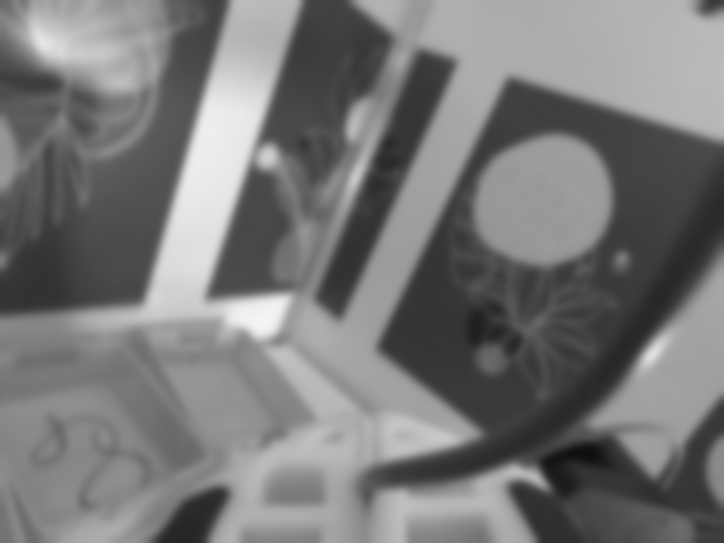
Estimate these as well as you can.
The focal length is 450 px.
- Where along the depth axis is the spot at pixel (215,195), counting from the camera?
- Approximately 0.782 m.
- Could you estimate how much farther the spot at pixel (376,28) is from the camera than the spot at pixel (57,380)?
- Approximately 0.195 m.
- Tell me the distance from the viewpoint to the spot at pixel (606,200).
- Approximately 0.734 m.
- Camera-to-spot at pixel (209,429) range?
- Approximately 0.751 m.
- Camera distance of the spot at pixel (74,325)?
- Approximately 0.703 m.
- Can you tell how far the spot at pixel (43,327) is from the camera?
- Approximately 0.667 m.
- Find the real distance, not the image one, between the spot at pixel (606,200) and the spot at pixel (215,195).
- Approximately 0.667 m.
